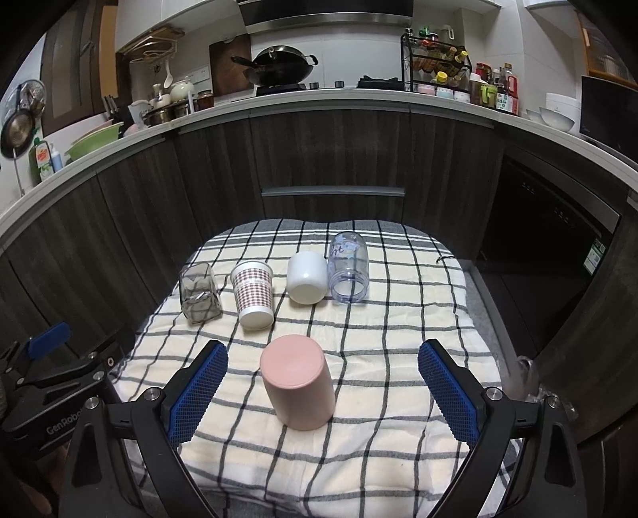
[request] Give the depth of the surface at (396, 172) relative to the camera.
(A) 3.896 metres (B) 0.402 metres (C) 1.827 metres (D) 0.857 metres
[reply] D
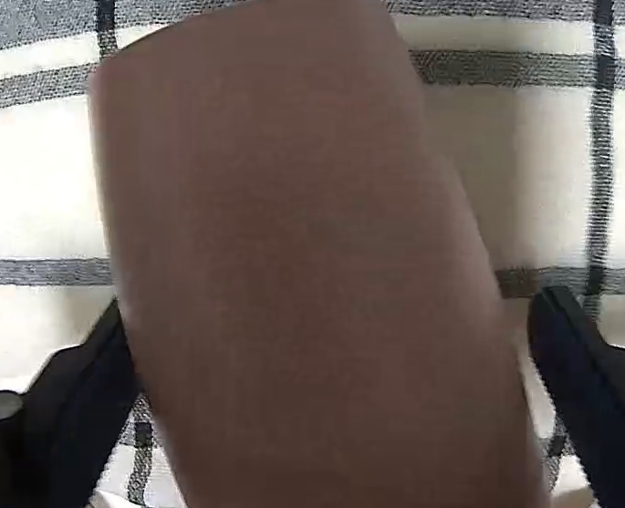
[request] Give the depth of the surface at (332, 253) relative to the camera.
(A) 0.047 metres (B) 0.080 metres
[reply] B
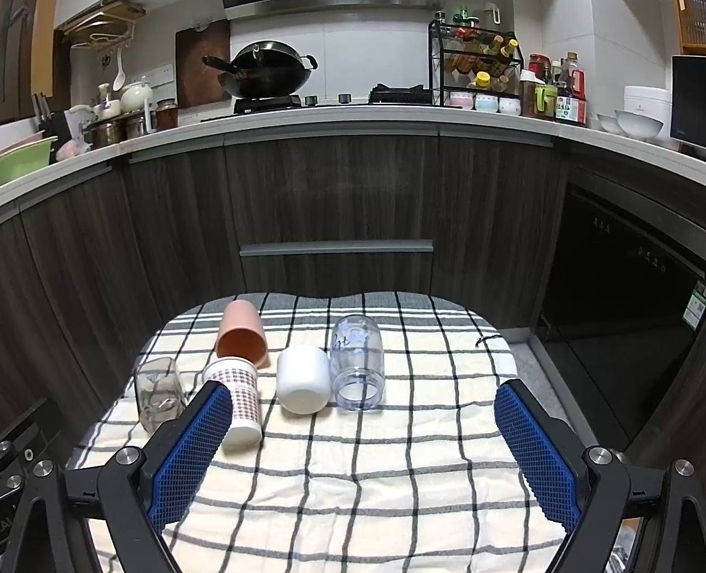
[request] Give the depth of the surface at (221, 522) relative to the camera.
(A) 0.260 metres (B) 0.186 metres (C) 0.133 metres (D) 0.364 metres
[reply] A
